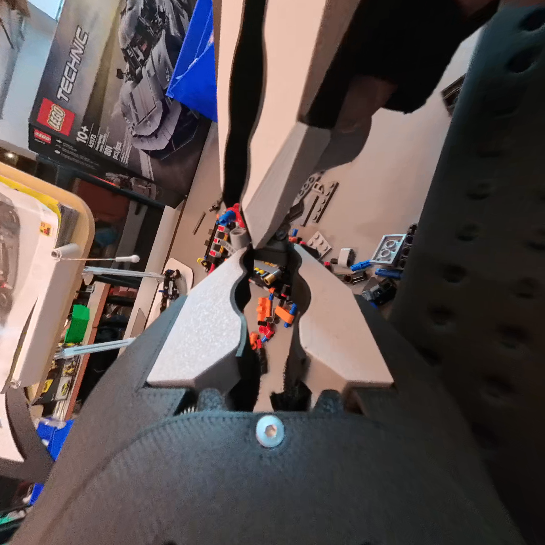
[INFO] depth diff pixel <181, 4> - pixel <58, 69>: 7.8 cm
[INFO] measured depth of the Lego box at <112, 97>: 41.2 cm
[INFO] pixel <355, 339> camera depth: 7.5 cm
[INFO] depth to pixel <169, 278>: 42.1 cm
